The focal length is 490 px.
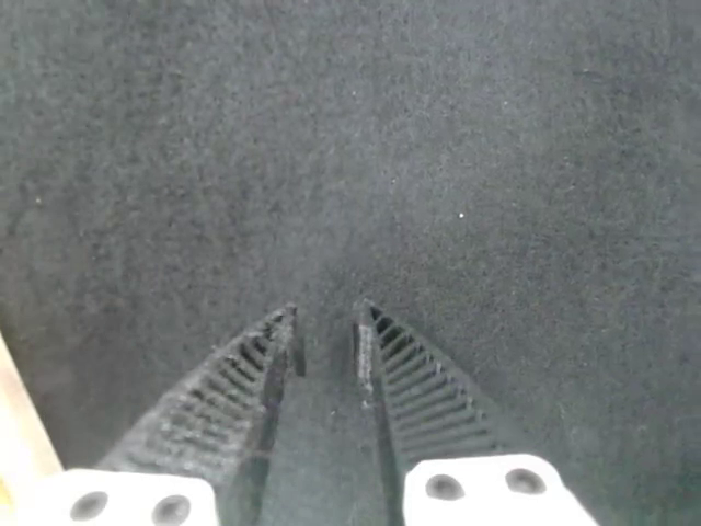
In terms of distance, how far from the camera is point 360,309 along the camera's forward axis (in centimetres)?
13.2

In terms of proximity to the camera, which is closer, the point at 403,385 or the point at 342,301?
the point at 403,385

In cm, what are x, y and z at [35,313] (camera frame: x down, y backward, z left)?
(1.4, -13.9, 9.2)

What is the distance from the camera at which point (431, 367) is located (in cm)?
10.5

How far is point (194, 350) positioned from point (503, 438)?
9.0cm

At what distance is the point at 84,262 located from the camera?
13.9 cm

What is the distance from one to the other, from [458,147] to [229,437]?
0.320 ft

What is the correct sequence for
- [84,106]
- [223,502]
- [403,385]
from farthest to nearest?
1. [84,106]
2. [403,385]
3. [223,502]

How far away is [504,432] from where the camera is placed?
87 mm

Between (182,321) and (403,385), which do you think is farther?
(182,321)

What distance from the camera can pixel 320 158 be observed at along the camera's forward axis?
0.140 meters

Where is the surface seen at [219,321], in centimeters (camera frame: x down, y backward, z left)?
(1.6, -14.0, 4.1)

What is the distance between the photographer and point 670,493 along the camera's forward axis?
14.3 cm

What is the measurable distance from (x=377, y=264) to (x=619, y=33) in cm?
9.5

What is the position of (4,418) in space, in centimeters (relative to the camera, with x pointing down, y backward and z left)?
(4.3, -13.6, 9.9)

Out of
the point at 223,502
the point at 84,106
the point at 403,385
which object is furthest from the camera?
the point at 84,106

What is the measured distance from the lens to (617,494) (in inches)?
5.64

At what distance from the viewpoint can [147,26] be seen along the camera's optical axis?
13.8cm

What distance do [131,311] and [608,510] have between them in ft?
0.484

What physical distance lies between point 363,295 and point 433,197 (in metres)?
0.034

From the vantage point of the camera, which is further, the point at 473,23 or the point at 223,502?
the point at 473,23

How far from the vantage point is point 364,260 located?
0.140 metres

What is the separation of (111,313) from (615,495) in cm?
15.3
